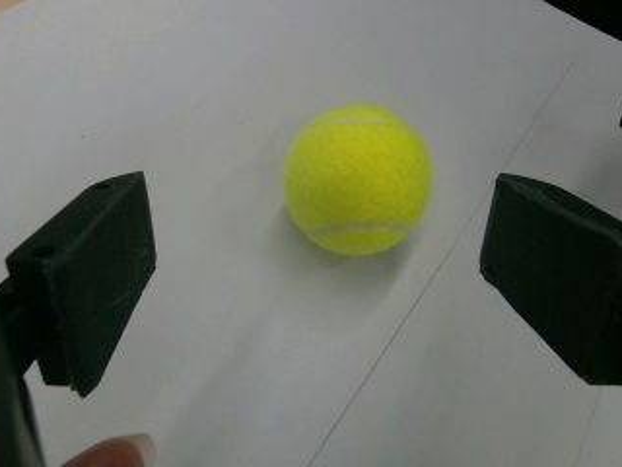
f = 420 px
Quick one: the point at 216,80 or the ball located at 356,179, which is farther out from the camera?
The point at 216,80, I'd say.
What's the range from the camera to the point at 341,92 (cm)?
Around 27.0 centimeters.
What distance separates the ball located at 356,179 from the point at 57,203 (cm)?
Somewhere around 14.4 centimeters.
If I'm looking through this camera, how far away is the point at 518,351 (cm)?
Looks like 20.8 centimeters.
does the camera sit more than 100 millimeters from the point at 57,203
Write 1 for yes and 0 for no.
1
